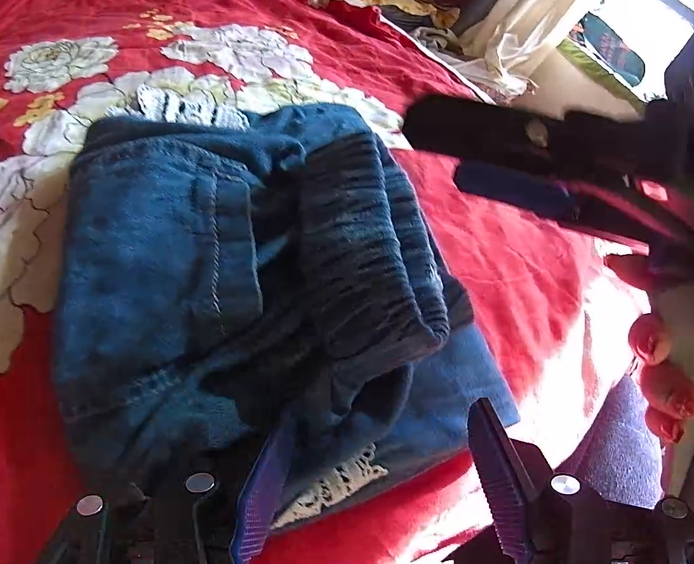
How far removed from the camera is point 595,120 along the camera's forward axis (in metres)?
0.069

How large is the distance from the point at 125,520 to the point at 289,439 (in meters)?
0.053

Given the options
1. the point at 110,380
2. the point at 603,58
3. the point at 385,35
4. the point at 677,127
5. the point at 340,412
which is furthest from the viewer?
the point at 603,58

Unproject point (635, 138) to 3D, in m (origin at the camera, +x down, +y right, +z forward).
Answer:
(-0.032, 0.059, 0.061)

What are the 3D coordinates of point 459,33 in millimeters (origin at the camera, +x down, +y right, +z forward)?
(-1207, 503, 1548)

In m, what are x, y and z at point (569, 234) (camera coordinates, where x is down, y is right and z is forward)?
(-0.049, 0.208, 0.326)

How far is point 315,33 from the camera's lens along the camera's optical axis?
457 millimetres

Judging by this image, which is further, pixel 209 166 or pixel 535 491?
pixel 209 166

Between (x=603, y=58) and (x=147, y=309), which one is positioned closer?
(x=147, y=309)

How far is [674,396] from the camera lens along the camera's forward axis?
3.92 inches

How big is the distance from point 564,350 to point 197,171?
247 mm

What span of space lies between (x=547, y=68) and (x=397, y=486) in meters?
1.979

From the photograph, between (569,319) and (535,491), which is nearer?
(535,491)

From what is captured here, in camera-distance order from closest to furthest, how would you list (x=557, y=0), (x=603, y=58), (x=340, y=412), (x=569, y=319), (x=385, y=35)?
(x=340, y=412) → (x=569, y=319) → (x=385, y=35) → (x=557, y=0) → (x=603, y=58)

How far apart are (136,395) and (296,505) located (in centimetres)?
6.2

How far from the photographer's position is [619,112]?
128.4cm

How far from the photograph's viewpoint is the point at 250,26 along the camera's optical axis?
0.391 metres

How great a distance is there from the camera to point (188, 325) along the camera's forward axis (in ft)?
0.371

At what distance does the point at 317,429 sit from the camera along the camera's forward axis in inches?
4.56

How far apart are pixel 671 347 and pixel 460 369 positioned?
0.328 feet

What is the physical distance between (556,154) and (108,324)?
0.425 feet

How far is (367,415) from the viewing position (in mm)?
125

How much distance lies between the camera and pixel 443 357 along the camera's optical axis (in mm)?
179
